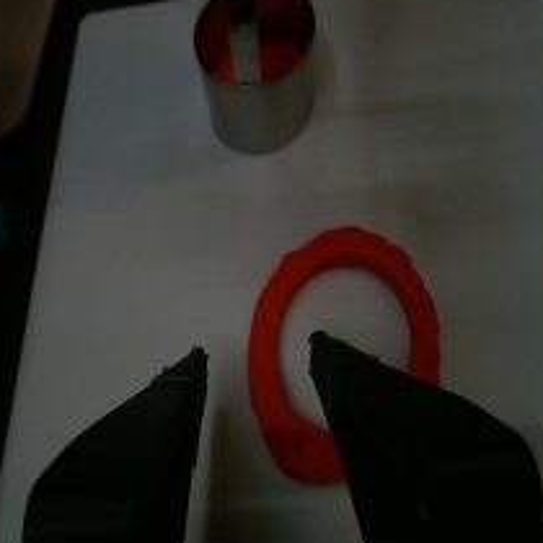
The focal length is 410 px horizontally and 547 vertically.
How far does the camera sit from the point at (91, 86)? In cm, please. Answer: 23.1
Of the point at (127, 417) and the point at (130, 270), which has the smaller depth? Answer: point at (127, 417)
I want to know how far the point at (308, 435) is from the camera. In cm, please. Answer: 14.4
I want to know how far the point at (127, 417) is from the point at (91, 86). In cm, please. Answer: 18.8
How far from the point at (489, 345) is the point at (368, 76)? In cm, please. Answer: 11.7
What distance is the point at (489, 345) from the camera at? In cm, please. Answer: 15.9
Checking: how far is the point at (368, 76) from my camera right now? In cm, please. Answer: 21.4
